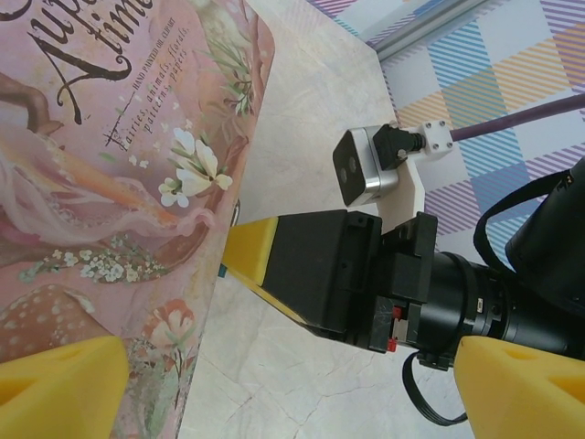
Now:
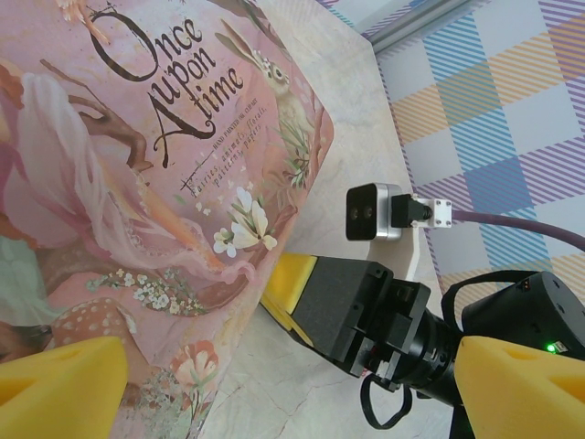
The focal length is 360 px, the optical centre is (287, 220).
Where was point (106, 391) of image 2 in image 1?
on the gripper
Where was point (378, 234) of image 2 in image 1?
moved
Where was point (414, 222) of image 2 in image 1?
moved
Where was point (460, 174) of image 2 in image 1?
[466, 180]
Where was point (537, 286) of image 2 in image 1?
moved
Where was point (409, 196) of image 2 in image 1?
moved
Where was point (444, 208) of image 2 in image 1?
moved
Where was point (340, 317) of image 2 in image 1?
moved
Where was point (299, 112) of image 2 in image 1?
moved
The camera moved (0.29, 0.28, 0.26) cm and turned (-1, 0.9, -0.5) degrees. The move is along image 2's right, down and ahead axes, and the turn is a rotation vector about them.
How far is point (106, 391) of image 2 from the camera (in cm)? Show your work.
Match in image 1: it moves with the camera, so can't triangulate
Depth: about 8.4 cm
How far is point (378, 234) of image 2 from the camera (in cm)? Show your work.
Match in image 1: it moved, so can't triangulate
Depth: about 24.8 cm
